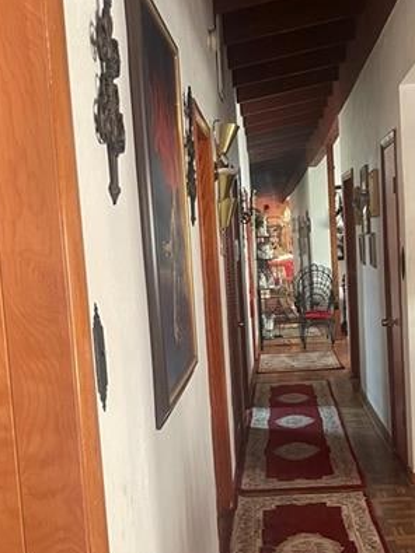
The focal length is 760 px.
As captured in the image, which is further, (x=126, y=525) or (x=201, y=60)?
(x=201, y=60)

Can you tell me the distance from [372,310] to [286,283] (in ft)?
37.6

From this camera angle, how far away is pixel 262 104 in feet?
27.2

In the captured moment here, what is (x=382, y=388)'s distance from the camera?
552cm

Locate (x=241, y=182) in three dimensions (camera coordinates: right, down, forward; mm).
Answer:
(352, -939, 7858)

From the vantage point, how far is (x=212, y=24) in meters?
4.18

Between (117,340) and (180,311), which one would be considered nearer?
(117,340)

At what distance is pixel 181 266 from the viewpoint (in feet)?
7.82

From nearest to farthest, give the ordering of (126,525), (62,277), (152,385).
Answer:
(62,277) < (126,525) < (152,385)

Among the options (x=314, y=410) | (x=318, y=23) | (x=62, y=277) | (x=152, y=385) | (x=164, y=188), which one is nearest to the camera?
(x=62, y=277)

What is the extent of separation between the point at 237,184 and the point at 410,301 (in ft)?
7.12

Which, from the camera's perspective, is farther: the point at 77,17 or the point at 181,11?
the point at 181,11

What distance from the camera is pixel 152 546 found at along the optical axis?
167cm

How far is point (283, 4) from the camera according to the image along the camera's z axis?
16.6 ft

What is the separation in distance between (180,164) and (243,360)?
12.2 ft

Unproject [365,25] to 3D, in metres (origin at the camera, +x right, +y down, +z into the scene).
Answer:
(1.04, -1.65, 5.19)

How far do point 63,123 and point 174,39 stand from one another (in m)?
1.54

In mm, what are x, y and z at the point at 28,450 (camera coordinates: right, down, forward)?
(-269, 262, 1141)

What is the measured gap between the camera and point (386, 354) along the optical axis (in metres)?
5.17

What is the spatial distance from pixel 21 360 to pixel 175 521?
1089 mm

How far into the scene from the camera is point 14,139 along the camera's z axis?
1132mm

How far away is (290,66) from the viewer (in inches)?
262

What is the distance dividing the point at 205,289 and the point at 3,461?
2.27 meters
